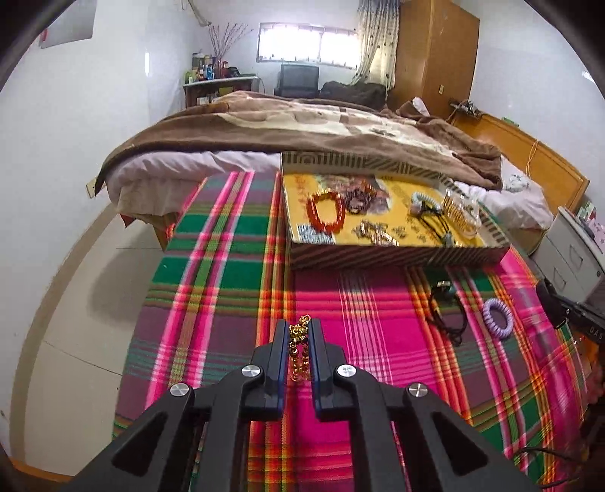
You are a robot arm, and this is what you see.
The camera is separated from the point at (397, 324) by 0.185 meters.
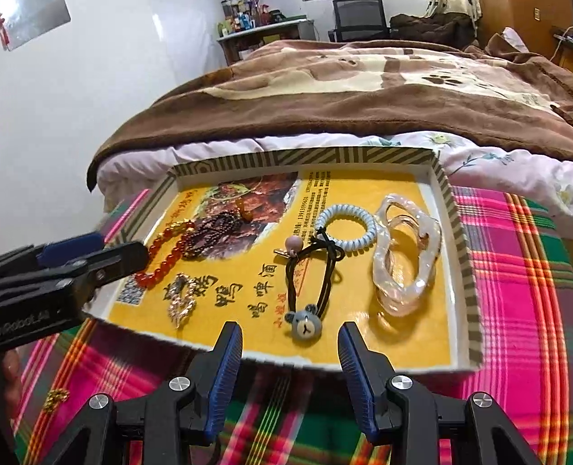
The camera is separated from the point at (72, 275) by 0.101 meters.
